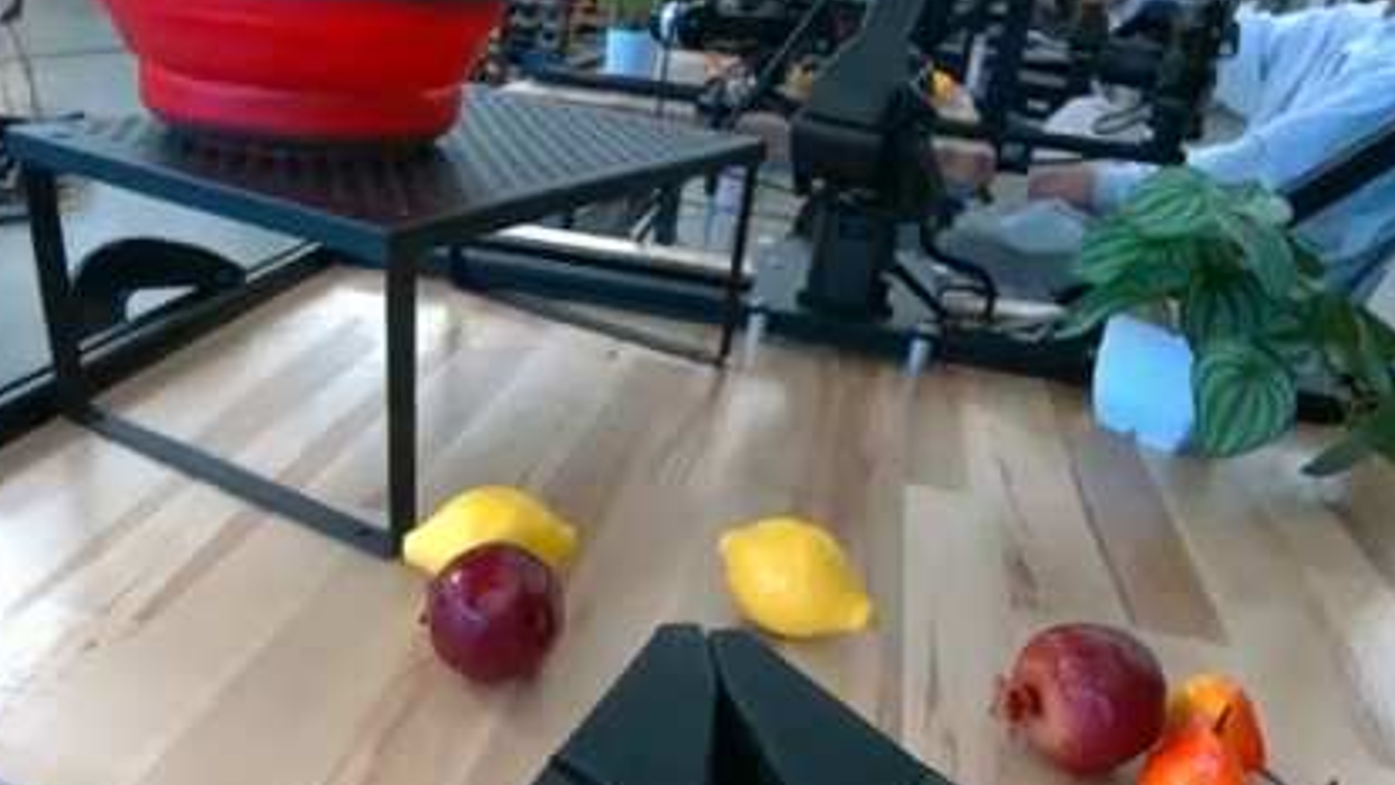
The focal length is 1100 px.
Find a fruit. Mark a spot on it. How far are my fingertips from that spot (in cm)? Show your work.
Where the fingertips would meet: pixel (705, 699), depth ≈ 11.0 cm
Fruit: pixel (1079, 699), depth ≈ 35.5 cm
Forward = object depth - fingertip depth = 35.5 - 11.0 = 24.5 cm
Right of the fingertips ≈ 14.5 cm
Down from the fingertips ≈ 4.3 cm
Total distance = sqrt(forward^2 + right^2 + down^2) = sqrt(24.5^2 + 14.5^2 + 4.3^2) = 28.8 cm
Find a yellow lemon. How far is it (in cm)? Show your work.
Location: (803, 598)
Opposite edges: (726, 577), (857, 577)
Apparent size = 857 - 726 = 131 px
True size ≈ 5.0 cm
Distance = focal length * true size / apparent size = 1100 * 5.0 / 131 = 42.0 cm
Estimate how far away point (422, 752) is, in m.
0.346
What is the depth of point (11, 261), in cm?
368.8
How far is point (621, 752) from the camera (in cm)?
7.6
